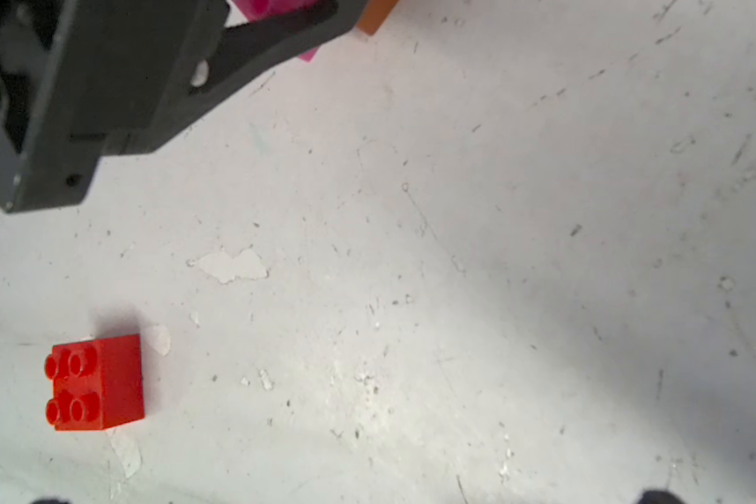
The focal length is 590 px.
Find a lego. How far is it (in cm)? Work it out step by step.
Location: (93, 369)
Endpoints: (53, 385), (141, 380)
Apparent size = √((141 − 53)² + (385 − 380)²) = 88 px
True size ≈ 3.5 cm
Depth = focal length × true size / apparent size = 590 × 3.5 / 88 = 23.5 cm
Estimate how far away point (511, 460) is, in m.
0.160
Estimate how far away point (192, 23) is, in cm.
10.9
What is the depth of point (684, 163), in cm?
14.4
